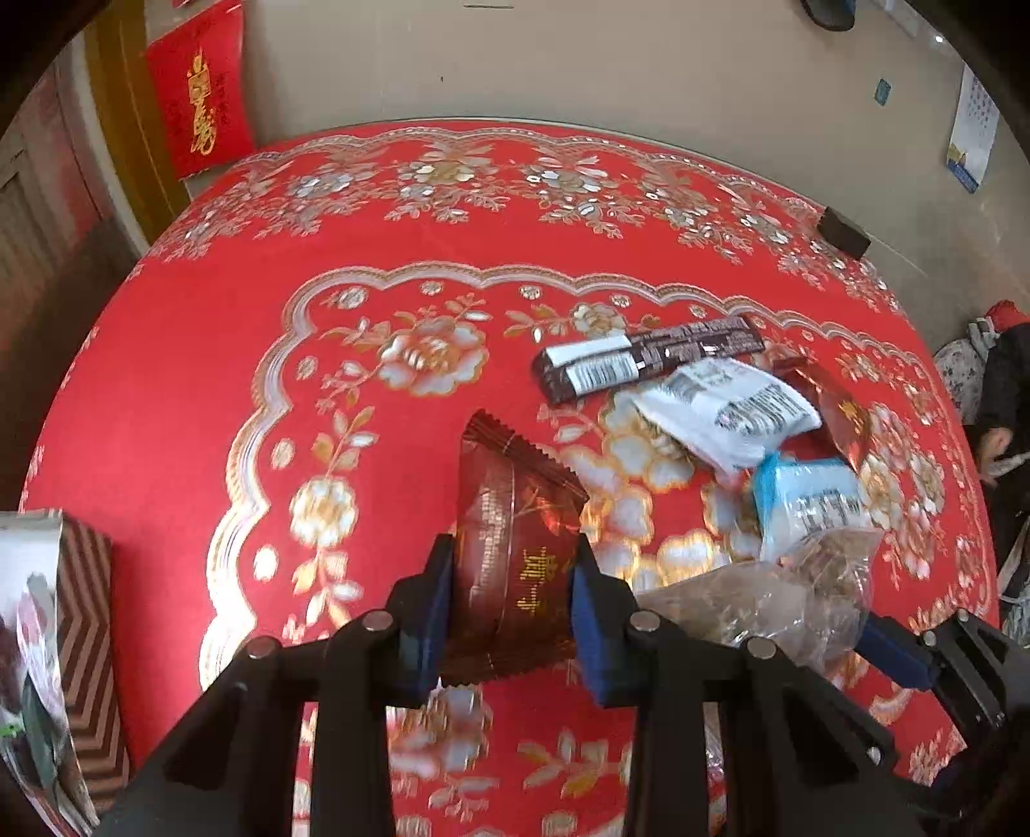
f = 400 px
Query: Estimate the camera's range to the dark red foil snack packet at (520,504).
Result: 10.6cm.
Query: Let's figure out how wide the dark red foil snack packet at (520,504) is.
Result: 3.3cm.
